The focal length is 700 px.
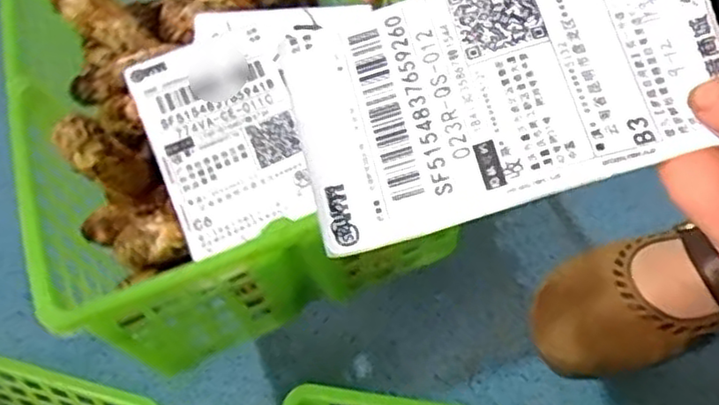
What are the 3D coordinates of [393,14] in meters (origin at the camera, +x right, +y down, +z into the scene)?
(0.011, -0.060, 0.224)

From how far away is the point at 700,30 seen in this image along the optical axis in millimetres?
206

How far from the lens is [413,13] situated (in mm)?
222

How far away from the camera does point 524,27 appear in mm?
213

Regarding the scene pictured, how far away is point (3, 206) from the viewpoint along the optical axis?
0.659m

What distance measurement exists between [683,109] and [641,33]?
27 millimetres

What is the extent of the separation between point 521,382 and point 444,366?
0.182 ft

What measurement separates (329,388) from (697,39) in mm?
261

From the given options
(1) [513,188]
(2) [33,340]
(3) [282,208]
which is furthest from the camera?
(2) [33,340]

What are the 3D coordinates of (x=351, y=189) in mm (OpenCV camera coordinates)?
(-2, -4, 210)

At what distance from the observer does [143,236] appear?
360 mm

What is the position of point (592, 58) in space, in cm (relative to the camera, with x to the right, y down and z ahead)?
(7.1, -4.4, 20.8)

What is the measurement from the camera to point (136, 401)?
1.268 feet

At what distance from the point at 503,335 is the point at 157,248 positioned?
267mm

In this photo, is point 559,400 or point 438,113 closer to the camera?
point 438,113

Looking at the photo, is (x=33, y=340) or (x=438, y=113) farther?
(x=33, y=340)

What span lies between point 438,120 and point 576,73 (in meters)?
0.044

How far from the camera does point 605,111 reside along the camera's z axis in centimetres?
20.1

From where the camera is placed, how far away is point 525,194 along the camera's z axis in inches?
7.85

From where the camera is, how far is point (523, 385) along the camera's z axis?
486mm

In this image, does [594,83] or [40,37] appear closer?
[594,83]

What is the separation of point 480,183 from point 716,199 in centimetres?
6.3

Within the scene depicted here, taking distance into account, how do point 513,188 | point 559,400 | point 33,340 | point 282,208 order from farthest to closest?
point 33,340
point 559,400
point 282,208
point 513,188
